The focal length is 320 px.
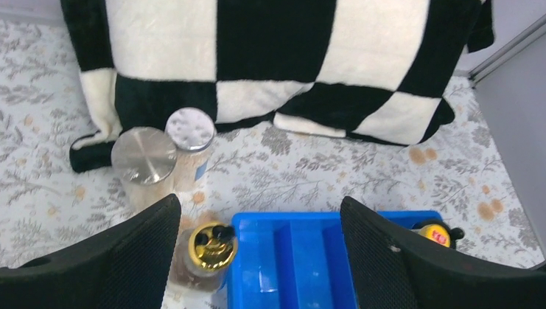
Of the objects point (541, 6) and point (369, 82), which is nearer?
point (369, 82)

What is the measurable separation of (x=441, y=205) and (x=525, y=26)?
48.0 centimetres

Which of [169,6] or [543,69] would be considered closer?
[169,6]

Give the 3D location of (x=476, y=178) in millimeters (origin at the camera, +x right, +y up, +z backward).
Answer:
(444, -53, -696)

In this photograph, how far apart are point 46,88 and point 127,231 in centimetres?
52.9

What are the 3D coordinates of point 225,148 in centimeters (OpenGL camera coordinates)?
(-8.3, 1.0, -54.6)

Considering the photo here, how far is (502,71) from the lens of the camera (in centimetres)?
82.0

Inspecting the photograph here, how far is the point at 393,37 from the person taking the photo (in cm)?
46.2

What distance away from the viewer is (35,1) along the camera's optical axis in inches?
20.81

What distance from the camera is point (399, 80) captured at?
0.508m

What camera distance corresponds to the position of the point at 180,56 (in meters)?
0.399

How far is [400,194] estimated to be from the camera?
24.28 inches

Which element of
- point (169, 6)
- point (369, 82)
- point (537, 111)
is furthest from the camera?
point (537, 111)

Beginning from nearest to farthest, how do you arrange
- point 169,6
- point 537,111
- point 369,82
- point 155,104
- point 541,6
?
point 169,6
point 155,104
point 369,82
point 541,6
point 537,111

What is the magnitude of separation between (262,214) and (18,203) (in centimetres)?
33.5

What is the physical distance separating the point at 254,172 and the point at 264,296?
197 millimetres

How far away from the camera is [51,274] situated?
59mm

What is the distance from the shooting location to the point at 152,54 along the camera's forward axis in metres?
0.396

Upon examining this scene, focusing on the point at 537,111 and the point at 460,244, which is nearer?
the point at 460,244

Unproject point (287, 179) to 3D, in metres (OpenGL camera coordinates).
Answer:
(0.024, -0.044, -0.557)

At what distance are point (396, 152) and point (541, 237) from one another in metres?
0.374

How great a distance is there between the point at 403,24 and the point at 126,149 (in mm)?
408

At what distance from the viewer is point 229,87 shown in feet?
1.441
